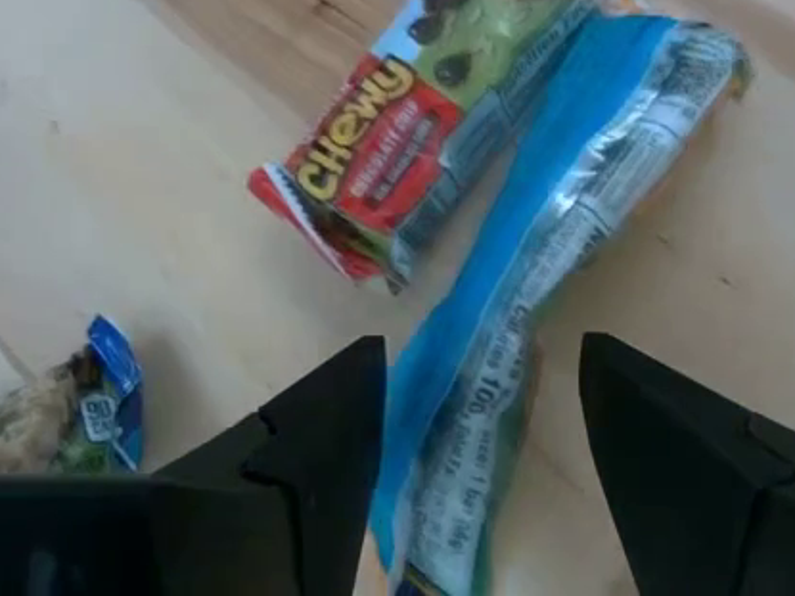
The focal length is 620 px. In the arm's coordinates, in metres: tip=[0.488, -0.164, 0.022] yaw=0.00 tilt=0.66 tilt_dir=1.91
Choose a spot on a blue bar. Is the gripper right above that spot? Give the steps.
Blue bar: pixel (550, 290)
Going straight down, the gripper lands at: (486, 365)
Offset right in the image ≈ 0.013 m
Offset up in the image ≈ 0.011 m
Image right, in the arm's axes = (cos(yaw), sin(yaw)) = (cos(0.00), sin(0.00)) = (1.000, 0.000)
Image up, in the arm's axes = (-sin(yaw), cos(yaw)) = (0.000, 1.000)
Move = offset right · image right + offset up · image up = 0.013 · (1.000, 0.000) + 0.011 · (0.000, 1.000) = (0.013, 0.011) m
Target = tip + move = (0.488, -0.164) + (0.013, 0.011) = (0.501, -0.153) m
Length of the move = √(0.013² + 0.011²) = 0.017 m
Lined up (within 0.02 m)? 0.017 < 0.02, so yes
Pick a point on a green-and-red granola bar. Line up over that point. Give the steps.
Green-and-red granola bar: pixel (447, 108)
Going straight down, the gripper lands at: (486, 365)
Offset right in the image ≈ -0.006 m
Offset up in the image ≈ 0.050 m
Image right, in the arm's axes = (cos(yaw), sin(yaw)) = (cos(0.00), sin(0.00)) = (1.000, 0.000)
Image up, in the arm's axes = (-sin(yaw), cos(yaw)) = (0.000, 1.000)
Move = offset right · image right + offset up · image up = -0.006 · (1.000, 0.000) + 0.050 · (0.000, 1.000) = (-0.006, 0.050) m
Target = tip + move = (0.488, -0.164) + (-0.006, 0.050) = (0.482, -0.114) m
Length of the move = √((-0.006)² + 0.050²) = 0.050 m
Lined up already (within 0.02 m)? 0.050 ≥ 0.02, so no
